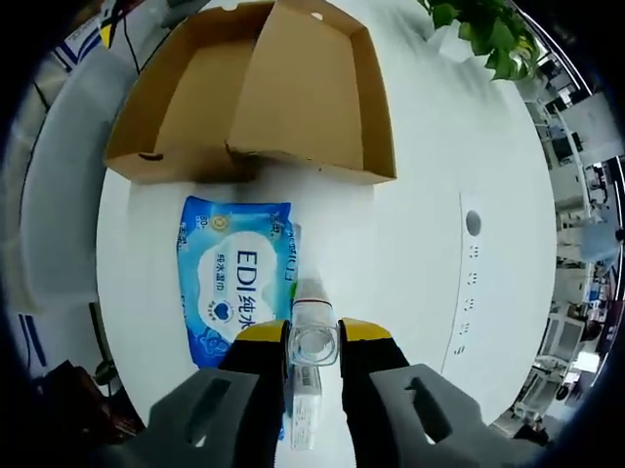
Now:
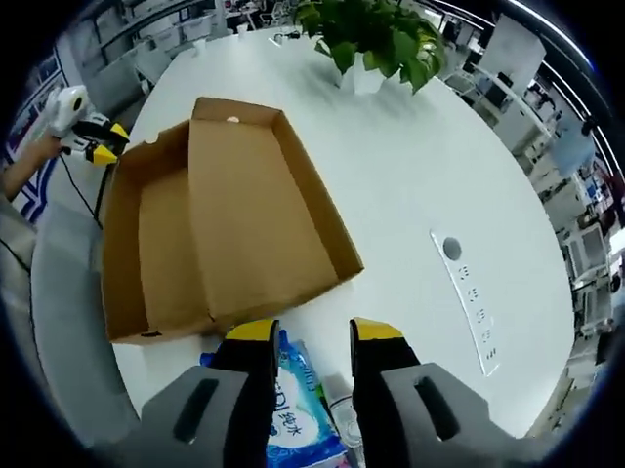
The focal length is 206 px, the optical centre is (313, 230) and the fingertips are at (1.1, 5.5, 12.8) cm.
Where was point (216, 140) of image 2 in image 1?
[295, 25]
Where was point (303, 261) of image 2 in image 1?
[337, 146]
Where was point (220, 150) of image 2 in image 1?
[296, 31]
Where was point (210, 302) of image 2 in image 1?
[231, 132]
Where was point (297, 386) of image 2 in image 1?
[274, 269]
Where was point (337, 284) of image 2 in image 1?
[360, 174]
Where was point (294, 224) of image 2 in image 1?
[343, 114]
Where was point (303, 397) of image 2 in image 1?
[274, 284]
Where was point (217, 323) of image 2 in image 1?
[229, 157]
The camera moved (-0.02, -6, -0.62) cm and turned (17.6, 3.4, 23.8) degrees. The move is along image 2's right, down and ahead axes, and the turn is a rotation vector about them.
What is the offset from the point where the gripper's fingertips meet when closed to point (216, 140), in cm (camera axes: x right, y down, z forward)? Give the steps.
In image 1: (295, 25)
Lens distortion: too large to triangulate
Depth ~ 25.1 cm
Right of the camera ~ -13.9 cm
Down from the camera ~ -12.9 cm
From the fingertips = (right, down, depth) - fingertips = (-13.9, -12.9, 25.1) - (1.1, 5.5, 12.8) = (-15.0, -18.4, 12.3) cm
Between the fingers? no
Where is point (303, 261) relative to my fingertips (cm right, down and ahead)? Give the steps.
In image 1: (337, 146)
Lens distortion: too large to triangulate
Depth ~ 22.8 cm
Right of the camera = (x - centre x) * depth / focal length = (303 - 313) * 22.8 / 206 = -1.1 cm
Down from the camera = (y - centre y) * depth / focal length = (261 - 230) * 22.8 / 206 = 3.4 cm
From the fingertips = (right, down, depth) - fingertips = (-1.1, 3.4, 22.8) - (1.1, 5.5, 12.8) = (-2.2, -2.1, 10.0) cm
Between the fingers? no
